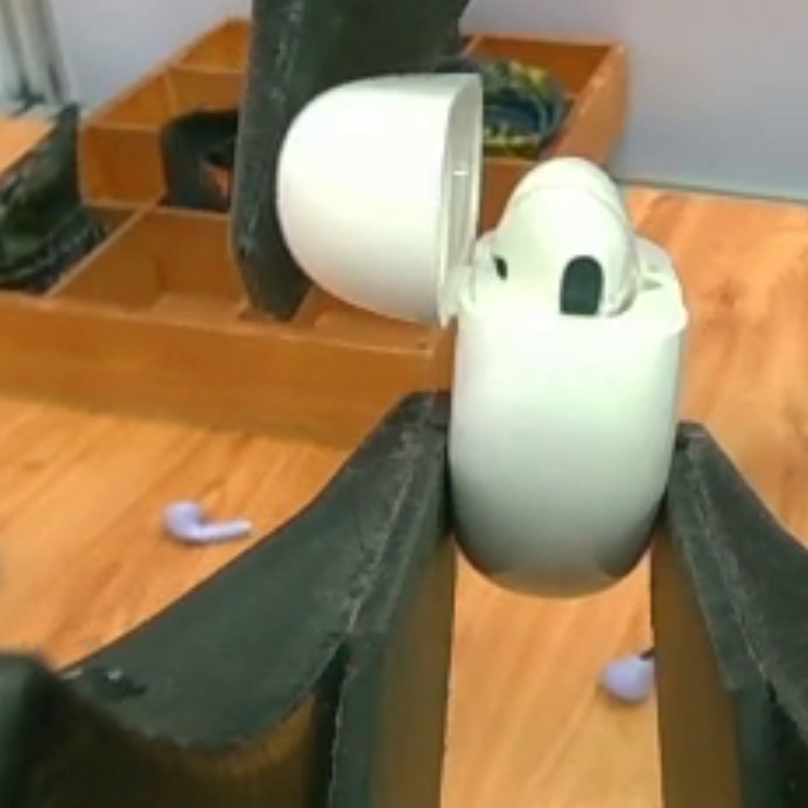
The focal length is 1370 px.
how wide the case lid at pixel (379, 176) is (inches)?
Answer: 0.7 inches
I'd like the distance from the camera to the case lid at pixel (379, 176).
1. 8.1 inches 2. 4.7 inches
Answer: 2. 4.7 inches
